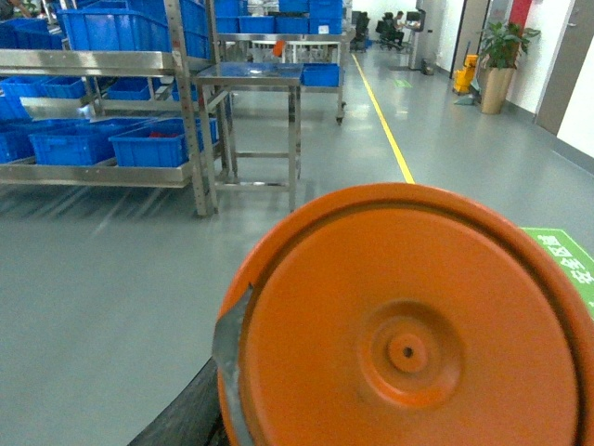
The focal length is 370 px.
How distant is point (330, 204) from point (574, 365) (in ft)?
0.176

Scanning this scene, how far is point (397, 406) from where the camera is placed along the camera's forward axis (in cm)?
8.0

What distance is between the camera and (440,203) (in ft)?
0.225

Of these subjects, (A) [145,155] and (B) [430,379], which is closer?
(B) [430,379]

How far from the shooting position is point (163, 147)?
1.920 meters

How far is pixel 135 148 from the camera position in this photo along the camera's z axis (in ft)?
6.313

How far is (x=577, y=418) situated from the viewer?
6.9 cm

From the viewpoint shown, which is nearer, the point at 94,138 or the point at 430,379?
the point at 430,379

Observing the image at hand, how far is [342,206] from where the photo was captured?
7.2cm

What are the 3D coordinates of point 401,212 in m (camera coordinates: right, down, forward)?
(0.018, -0.004, 0.071)

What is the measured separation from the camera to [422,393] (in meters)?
0.080

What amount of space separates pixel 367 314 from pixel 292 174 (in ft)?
6.893

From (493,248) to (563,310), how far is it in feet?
0.054

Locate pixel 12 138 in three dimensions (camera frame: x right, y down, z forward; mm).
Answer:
(-1582, -504, 2005)

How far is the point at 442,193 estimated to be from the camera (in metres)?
0.068

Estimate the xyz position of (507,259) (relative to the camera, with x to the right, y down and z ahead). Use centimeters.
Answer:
(3.7, 0.5, 6.9)

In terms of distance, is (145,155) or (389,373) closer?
(389,373)

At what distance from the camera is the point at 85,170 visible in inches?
76.91

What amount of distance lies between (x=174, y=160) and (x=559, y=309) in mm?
2058

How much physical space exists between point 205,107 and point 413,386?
206.6 cm

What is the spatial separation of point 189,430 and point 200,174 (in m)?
2.132
